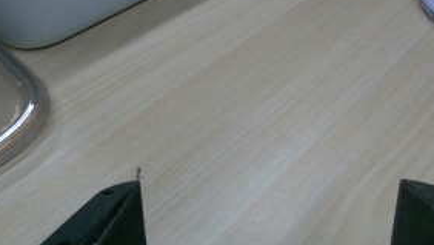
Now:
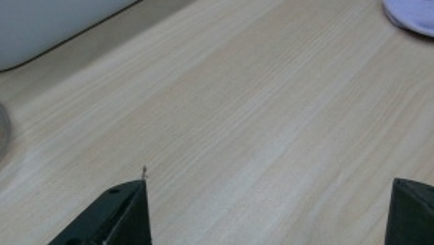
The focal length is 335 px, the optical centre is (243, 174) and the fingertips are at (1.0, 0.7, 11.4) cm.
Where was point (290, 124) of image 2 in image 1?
[325, 112]
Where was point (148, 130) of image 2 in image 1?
[183, 111]
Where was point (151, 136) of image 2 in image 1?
[186, 118]
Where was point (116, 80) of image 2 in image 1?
[152, 61]
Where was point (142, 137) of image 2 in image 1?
[177, 119]
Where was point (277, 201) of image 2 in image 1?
[313, 187]
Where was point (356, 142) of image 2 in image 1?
[392, 134]
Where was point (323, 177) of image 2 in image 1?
[359, 167]
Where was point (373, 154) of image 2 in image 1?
[408, 147]
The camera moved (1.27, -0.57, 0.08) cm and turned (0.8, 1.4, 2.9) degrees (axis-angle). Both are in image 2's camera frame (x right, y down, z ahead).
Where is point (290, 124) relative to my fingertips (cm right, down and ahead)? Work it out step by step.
In image 1: (325, 112)
Lens distortion: small
With the camera's turn undone = (325, 112) rotated by (-0.8, -1.4, -2.9) degrees = (313, 113)
Disparity in x = 313 - 290 = 23 px
Pixels from centre = 313 - 243 = 70 px
Depth = (focal length * move right - pixels from centre * move ahead) / disparity = (335 * 1.27 - 70 * 0.08) / 23 = (425.45 - 5.6) / 23 = 419.85 / 23 = 18.3 cm
Right of the camera = (x - centre x) * depth / focal length = (290 - 243) * 18.3 / 335 = 2.6 cm
Down from the camera = (y - centre y) * depth / focal length = (124 - 174) * 18.3 / 335 = -2.7 cm
Offset = (right, down, depth) - fingertips = (2.6, -2.7, 18.3) - (1.0, 0.7, 11.4) = (1.6, -3.4, 6.9) cm
If I closed now, would that point be between the fingertips? no
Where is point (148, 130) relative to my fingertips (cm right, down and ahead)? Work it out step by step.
In image 1: (183, 111)
Lens distortion: small
With the camera's turn undone = (183, 111) rotated by (-0.8, -1.4, -2.9) degrees = (172, 119)
Disparity in x = 172 - 148 = 24 px
Pixels from centre = 172 - 243 = -71 px
Depth = (focal length * move right - pixels from centre * move ahead) / disparity = (335 * 1.27 - (-71) * 0.08) / 24 = (425.45 - (-5.68)) / 24 = 431.13 / 24 = 18.0 cm
Right of the camera = (x - centre x) * depth / focal length = (148 - 243) * 18.0 / 335 = -5.1 cm
Down from the camera = (y - centre y) * depth / focal length = (130 - 174) * 18.0 / 335 = -2.4 cm
Offset = (right, down, depth) - fingertips = (-5.1, -2.4, 18.0) - (1.0, 0.7, 11.4) = (-6.1, -3.1, 6.6) cm
If I closed now, would that point be between the fingertips? no
